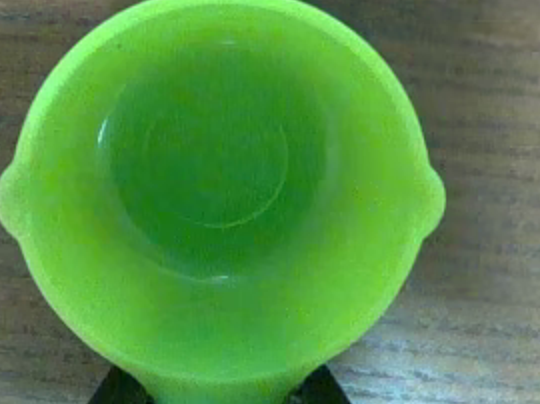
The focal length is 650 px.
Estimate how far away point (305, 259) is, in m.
0.087
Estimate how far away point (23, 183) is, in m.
0.073
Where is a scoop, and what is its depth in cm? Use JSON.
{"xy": [219, 189], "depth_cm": 9.3}
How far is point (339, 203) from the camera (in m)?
0.086
